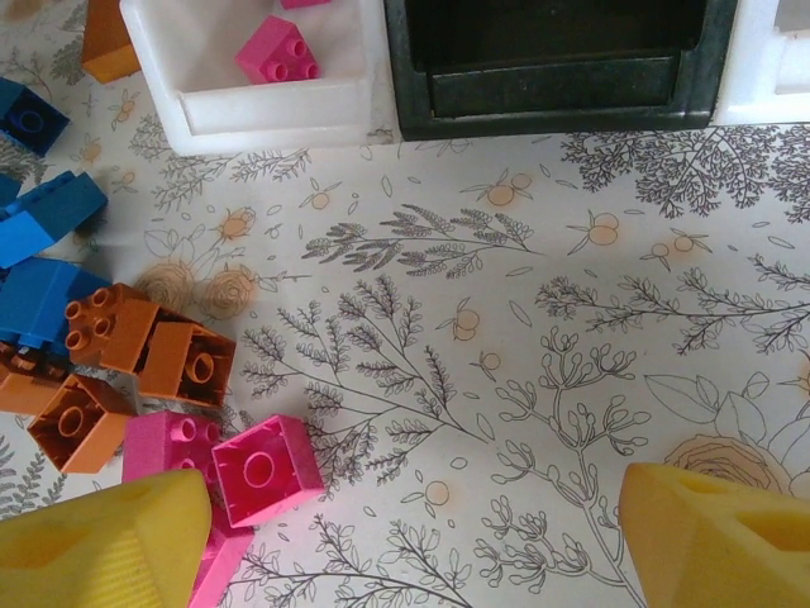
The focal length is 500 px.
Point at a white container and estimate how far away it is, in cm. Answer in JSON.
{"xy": [186, 41], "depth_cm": 24.0}
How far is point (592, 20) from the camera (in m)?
0.237
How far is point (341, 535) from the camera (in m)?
0.192
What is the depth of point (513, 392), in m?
0.193
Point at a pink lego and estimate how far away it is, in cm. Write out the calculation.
Pixel: (268, 474)
Edges: (221, 486), (312, 453)
Size in the image = sqrt((312 - 221)^2 + (486 - 453)^2) = 97 px
Actual size: about 3.6 cm
Distance = focal length * actual size / size in the image = 500 * 3.6 / 97 = 18.6 cm
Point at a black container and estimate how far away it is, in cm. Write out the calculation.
Pixel: (482, 66)
Edges: (392, 69), (722, 69)
Size in the image = 722 - 392 = 330 px
Actual size: about 11.9 cm
Distance = focal length * actual size / size in the image = 500 * 11.9 / 330 = 18.0 cm
